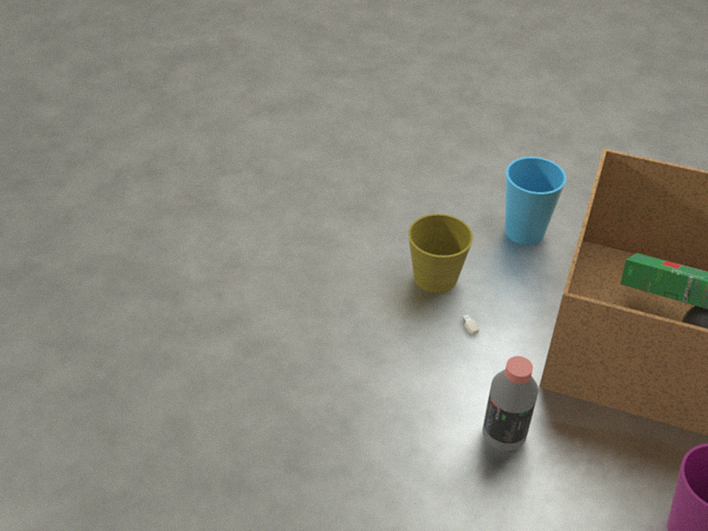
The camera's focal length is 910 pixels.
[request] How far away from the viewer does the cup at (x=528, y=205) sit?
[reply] 1.29 m
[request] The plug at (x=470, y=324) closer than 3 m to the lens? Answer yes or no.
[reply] yes
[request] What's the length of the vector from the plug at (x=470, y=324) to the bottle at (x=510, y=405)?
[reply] 0.21 m
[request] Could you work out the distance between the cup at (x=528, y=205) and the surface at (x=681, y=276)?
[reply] 0.23 m
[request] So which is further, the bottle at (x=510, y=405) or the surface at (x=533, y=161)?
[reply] the surface at (x=533, y=161)
